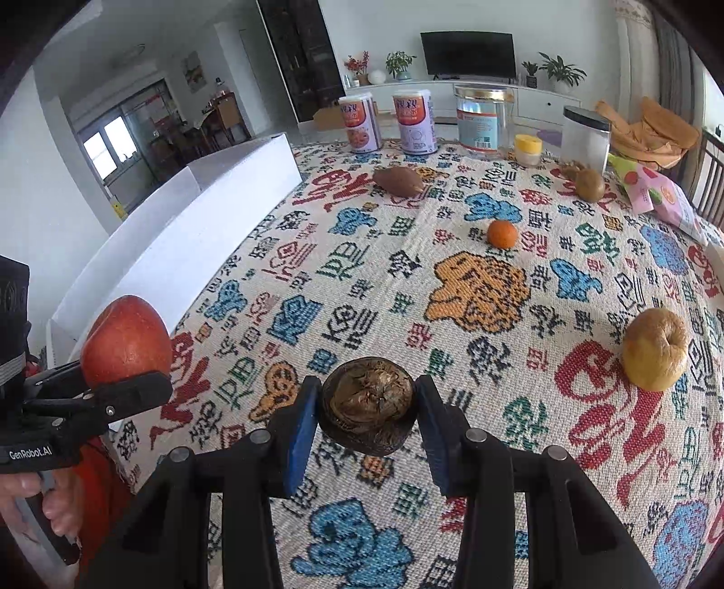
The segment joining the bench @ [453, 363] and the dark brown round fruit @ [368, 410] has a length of 118 millimeters.
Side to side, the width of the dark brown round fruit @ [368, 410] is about 38 millimeters.
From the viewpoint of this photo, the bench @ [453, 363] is 195 millimeters away.
